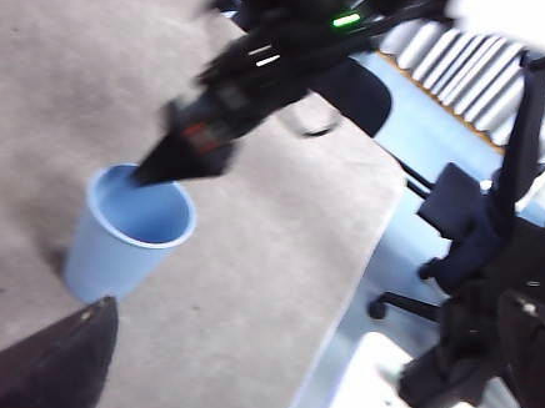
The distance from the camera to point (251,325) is 560 millimeters.
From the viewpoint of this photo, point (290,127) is 833 millimeters away.
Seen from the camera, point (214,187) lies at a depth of 664 millimeters.
